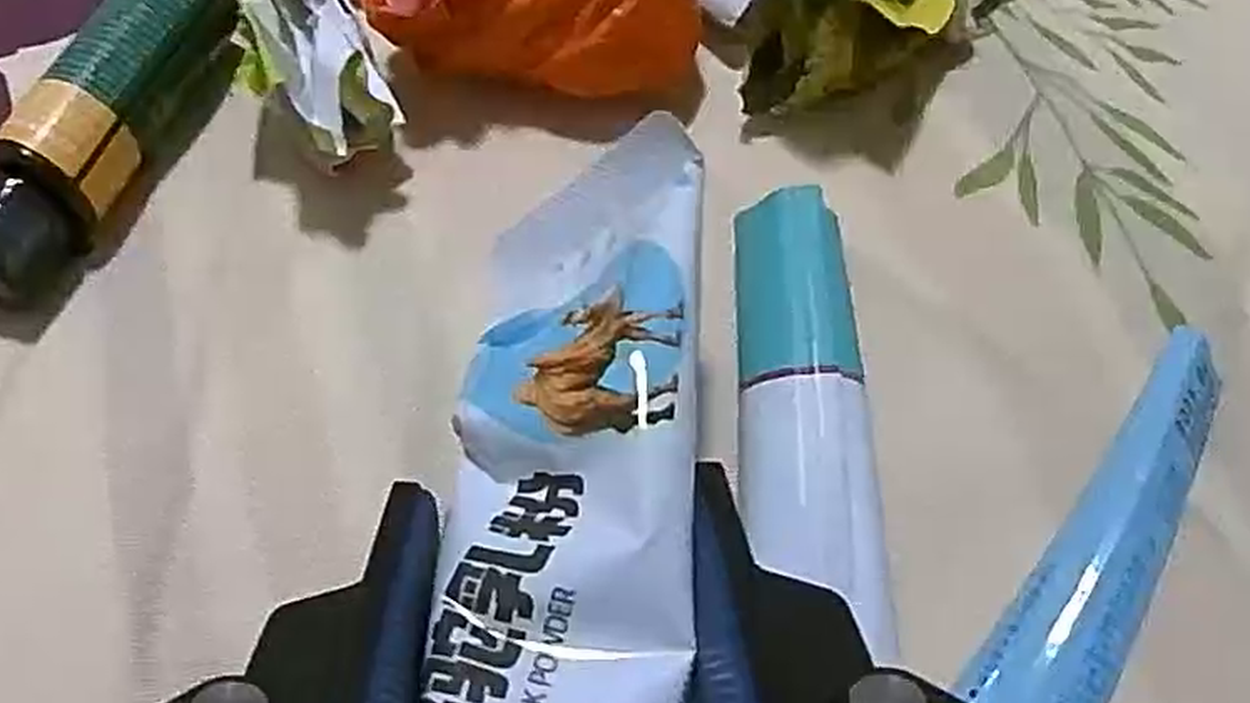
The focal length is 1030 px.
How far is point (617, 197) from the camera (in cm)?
13.1
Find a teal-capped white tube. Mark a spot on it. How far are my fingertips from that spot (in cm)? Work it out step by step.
Where the fingertips would meet: pixel (551, 525), depth ~ 13.1 cm
Teal-capped white tube: pixel (802, 423), depth ~ 13.3 cm
Forward = object depth - fingertip depth = 13.3 - 13.1 = 0.2 cm
Right of the fingertips ~ 3.3 cm
Down from the fingertips ~ -1.3 cm
Total distance = sqrt(forward**2 + right**2 + down**2) = sqrt(0.2**2 + 3.3**2 + (-1.3)**2) = 3.6 cm
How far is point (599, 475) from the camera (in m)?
0.11
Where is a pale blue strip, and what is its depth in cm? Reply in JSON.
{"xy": [1108, 556], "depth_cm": 11.6}
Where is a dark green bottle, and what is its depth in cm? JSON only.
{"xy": [97, 122], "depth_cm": 15.5}
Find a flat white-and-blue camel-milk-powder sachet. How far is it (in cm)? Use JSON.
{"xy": [577, 540], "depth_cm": 10.5}
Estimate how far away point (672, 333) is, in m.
0.12
